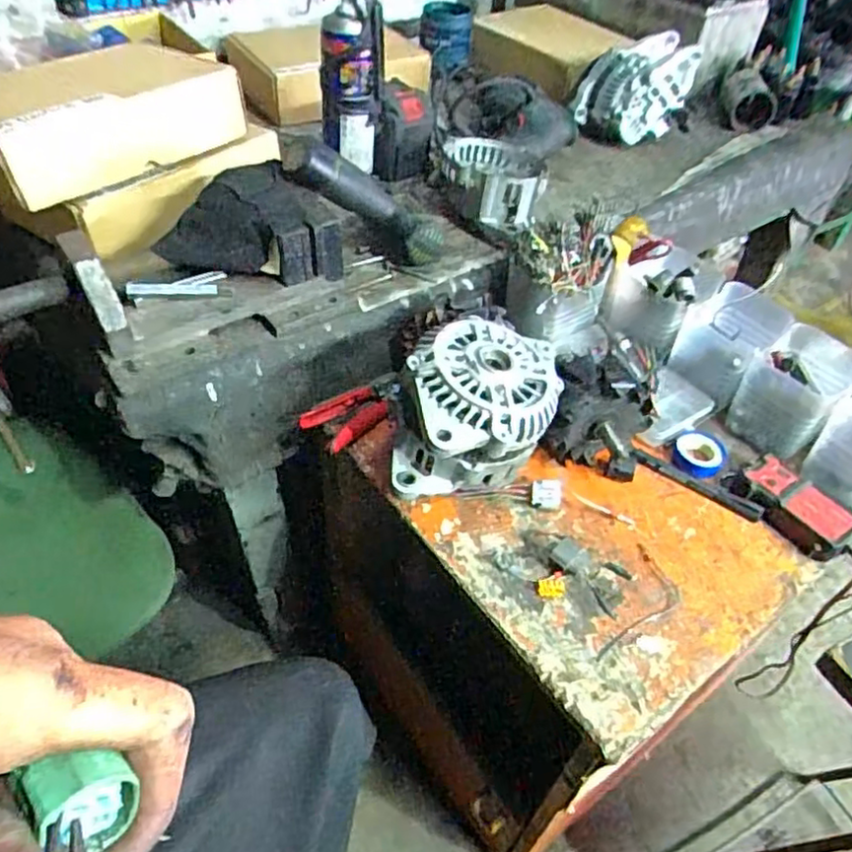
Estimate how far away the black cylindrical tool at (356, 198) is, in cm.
73.5
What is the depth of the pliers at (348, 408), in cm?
71.1
